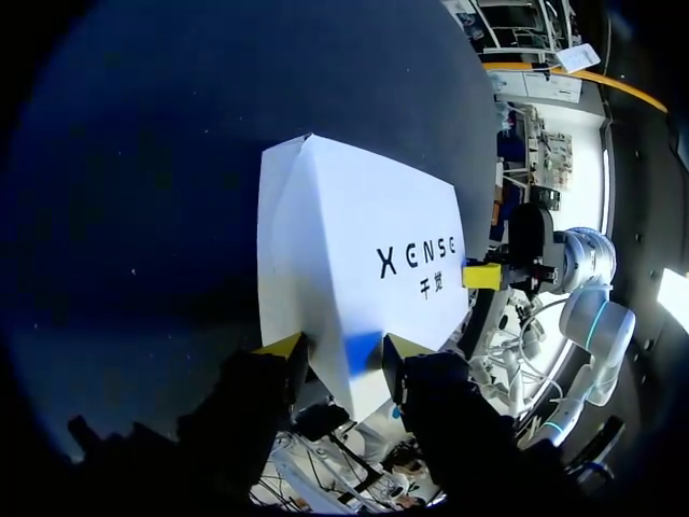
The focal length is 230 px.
Depth ordering question: the surface at (494,348) in front of the surface at (164,316) relative to the camera? Answer in JSON.
=> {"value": false}
What's the camera's distance to the surface at (267,338) in m? Answer in JSON.
=> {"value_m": 0.135}
The surface at (486,301) is it farther from camera than the surface at (188,190)? Answer in JSON.
=> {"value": true}
